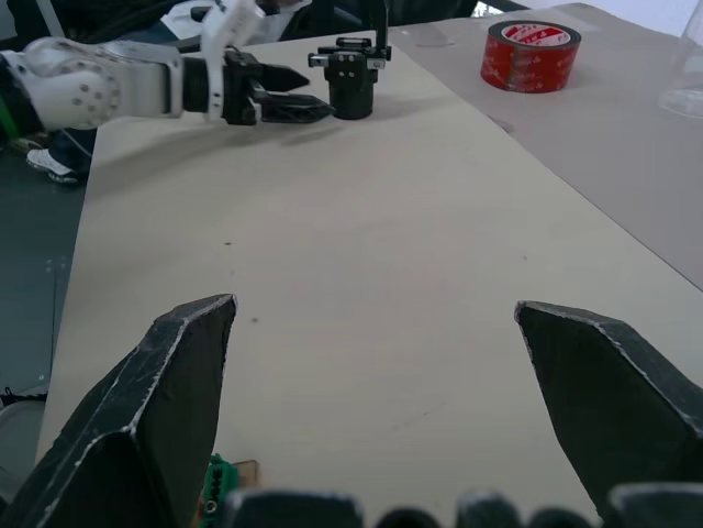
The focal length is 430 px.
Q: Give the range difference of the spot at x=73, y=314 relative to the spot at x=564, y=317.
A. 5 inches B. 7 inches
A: B
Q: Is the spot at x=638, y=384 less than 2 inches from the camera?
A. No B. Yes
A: A
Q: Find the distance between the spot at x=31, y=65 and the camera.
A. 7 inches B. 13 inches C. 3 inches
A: B
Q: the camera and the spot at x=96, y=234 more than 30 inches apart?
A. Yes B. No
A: B
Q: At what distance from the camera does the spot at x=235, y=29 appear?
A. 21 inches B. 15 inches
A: B
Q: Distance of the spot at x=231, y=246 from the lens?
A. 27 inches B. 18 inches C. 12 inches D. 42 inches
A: C
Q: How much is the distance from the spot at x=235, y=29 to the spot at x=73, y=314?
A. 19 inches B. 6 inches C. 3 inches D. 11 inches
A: D
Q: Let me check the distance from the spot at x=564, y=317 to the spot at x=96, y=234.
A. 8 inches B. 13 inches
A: B
